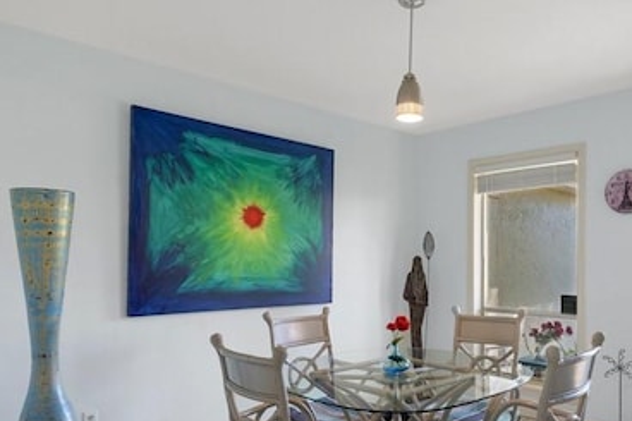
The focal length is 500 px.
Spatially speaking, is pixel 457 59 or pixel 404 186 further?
pixel 404 186

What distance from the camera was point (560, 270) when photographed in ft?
12.6

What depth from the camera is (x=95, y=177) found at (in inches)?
126

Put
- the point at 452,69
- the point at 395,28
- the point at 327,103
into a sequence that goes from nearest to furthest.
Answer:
the point at 395,28 < the point at 452,69 < the point at 327,103

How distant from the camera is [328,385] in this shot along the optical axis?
2.31 metres

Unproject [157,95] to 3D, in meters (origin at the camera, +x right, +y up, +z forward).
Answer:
(-0.96, 0.70, 3.49)

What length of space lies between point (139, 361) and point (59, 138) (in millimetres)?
1364

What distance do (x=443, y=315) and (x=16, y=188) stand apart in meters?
3.36

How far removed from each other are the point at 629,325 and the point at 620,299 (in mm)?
195

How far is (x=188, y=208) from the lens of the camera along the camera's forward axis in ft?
11.2

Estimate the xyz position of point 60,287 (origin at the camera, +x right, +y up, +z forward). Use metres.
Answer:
(-1.15, -0.38, 2.53)

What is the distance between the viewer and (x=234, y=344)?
11.7 feet

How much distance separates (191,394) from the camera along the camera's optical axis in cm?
342

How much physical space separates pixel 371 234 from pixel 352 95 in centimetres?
125

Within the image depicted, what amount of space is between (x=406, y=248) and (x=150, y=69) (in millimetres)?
2570

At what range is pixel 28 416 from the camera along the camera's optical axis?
2430 millimetres

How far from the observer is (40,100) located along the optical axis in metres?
3.09

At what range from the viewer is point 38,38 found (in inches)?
123

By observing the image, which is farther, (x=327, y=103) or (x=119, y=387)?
(x=327, y=103)

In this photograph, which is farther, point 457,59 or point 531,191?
point 531,191

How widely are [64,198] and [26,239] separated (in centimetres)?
24

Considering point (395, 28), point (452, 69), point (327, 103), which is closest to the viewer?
point (395, 28)

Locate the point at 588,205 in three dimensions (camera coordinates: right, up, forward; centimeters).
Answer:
(209, 5, 361)
